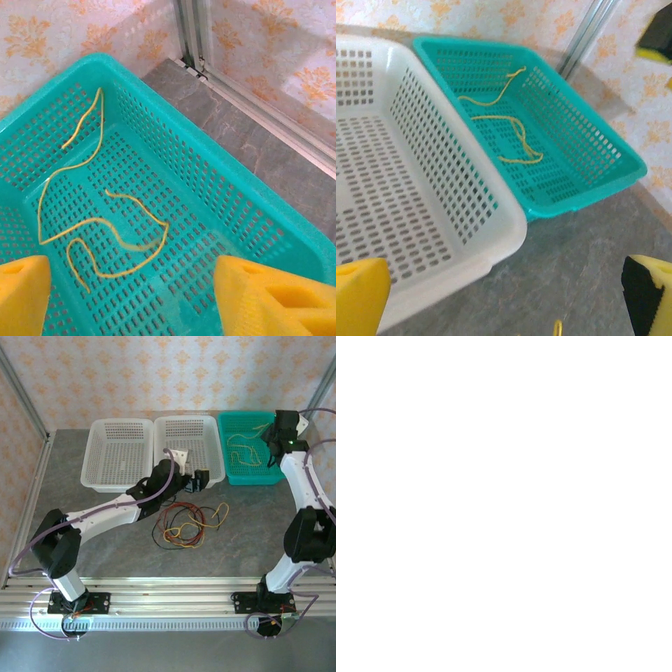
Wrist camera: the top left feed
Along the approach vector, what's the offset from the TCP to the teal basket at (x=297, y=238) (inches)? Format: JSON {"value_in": 3.4}
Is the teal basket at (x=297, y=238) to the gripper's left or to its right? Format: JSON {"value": "right"}
